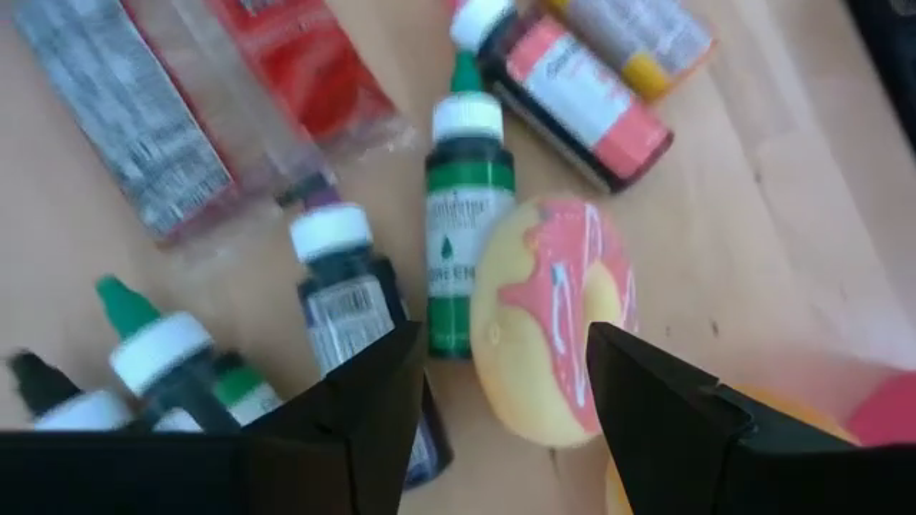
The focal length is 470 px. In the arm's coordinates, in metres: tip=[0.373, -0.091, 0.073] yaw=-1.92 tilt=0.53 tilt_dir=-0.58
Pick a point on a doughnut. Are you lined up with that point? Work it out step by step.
Doughnut: at (556, 322)
Going straight down, the gripper lands at: (479, 342)
Gap right in the image ≈ 0.022 m
Gap up in the image ≈ 0.007 m
Image right, in the arm's axes = (cos(yaw), sin(yaw)) = (cos(-1.92), sin(-1.92)) = (-0.342, -0.940)
Image up, in the arm's axes = (-sin(yaw), cos(yaw)) = (0.940, -0.342)
Move = gap right × image right + gap up × image up = 0.022 × (-0.342, -0.940) + 0.007 × (0.940, -0.342) = (-0.001, -0.023) m
Target = tip + move = (0.373, -0.091) + (-0.001, -0.023) = (0.372, -0.114) m
Distance to move = √((-0.001)² + (-0.023)²) = 0.023 m
Lined up (within 0.02 m)? 0.023 ≥ 0.02, so no
